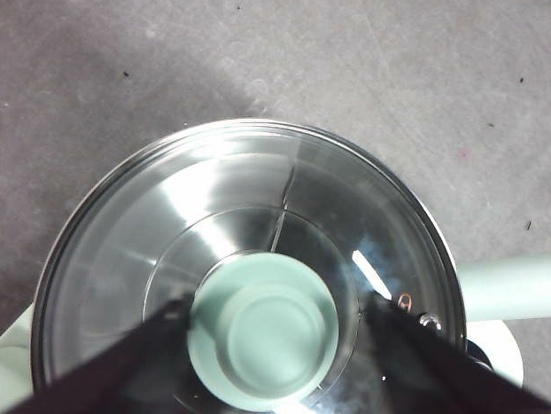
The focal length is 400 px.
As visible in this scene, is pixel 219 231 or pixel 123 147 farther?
pixel 123 147

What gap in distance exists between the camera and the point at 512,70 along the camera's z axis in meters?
0.34

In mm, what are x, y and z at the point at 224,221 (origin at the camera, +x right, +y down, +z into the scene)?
(-21, 6, 165)

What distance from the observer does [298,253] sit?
162mm

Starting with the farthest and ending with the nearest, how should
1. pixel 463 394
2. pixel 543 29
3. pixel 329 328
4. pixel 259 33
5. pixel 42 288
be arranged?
pixel 543 29 → pixel 259 33 → pixel 42 288 → pixel 329 328 → pixel 463 394

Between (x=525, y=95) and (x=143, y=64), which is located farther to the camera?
(x=525, y=95)

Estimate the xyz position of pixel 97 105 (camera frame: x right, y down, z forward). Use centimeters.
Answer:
(-13.1, -7.4, 30.0)

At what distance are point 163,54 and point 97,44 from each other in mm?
48

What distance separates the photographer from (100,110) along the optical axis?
0.982 feet

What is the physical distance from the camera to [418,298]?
0.15 m

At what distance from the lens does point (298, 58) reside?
32.4 cm

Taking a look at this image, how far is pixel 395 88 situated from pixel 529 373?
0.801 feet

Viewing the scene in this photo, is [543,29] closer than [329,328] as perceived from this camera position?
No

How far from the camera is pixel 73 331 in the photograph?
0.483 ft

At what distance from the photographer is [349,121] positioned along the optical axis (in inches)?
12.60

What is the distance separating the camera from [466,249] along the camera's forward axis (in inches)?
12.35

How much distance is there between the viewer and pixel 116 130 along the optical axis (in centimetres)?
29.8

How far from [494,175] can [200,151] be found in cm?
27.0

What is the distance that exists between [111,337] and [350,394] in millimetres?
97

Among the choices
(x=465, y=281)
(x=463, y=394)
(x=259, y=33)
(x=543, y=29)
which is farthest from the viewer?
(x=543, y=29)

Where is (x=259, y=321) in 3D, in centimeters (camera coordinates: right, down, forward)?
(-0.4, 3.0, 10.5)

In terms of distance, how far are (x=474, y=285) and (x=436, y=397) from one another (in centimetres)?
12.5

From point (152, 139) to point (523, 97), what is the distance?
30.8cm
